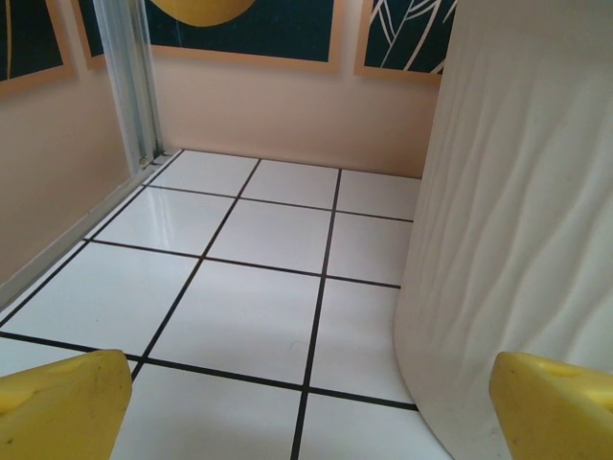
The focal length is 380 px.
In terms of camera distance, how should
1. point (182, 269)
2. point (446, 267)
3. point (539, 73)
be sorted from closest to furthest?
point (539, 73) < point (446, 267) < point (182, 269)

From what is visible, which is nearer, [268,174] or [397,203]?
[397,203]

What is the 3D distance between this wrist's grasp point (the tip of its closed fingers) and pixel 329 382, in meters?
0.140

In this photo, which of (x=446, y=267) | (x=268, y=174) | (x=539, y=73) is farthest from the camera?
(x=268, y=174)

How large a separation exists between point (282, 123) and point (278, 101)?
0.092 feet

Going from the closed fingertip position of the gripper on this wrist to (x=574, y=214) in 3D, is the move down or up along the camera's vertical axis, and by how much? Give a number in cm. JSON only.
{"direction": "up", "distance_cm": 3.9}

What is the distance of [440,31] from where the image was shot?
404 mm

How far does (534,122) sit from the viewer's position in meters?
0.107

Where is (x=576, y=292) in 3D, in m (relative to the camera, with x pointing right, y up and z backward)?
(0.080, -0.018, -0.110)

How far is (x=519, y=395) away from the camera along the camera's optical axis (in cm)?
8.2

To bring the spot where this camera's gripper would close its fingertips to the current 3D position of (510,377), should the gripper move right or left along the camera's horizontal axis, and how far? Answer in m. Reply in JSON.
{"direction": "right", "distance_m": 0.045}

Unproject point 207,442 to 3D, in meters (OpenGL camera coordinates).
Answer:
(-0.049, -0.106, -0.190)

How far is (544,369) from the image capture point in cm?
7.9

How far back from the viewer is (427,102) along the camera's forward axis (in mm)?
446

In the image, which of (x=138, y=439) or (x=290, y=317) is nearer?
(x=138, y=439)

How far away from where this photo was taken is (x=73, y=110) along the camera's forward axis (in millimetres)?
390

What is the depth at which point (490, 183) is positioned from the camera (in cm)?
12.9

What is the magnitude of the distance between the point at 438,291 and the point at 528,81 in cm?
9.8

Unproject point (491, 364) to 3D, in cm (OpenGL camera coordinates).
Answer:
(7.4, -5.2, -14.9)

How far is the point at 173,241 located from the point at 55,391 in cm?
26.4

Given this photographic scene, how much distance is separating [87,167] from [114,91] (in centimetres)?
10.0

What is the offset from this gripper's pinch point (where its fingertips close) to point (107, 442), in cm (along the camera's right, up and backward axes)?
(-4.6, -1.4, 0.9)

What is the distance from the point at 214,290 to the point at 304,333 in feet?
0.248

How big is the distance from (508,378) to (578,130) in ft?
0.214

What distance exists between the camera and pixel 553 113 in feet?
0.333

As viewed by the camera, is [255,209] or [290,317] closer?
[290,317]

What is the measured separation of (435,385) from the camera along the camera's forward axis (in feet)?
0.619
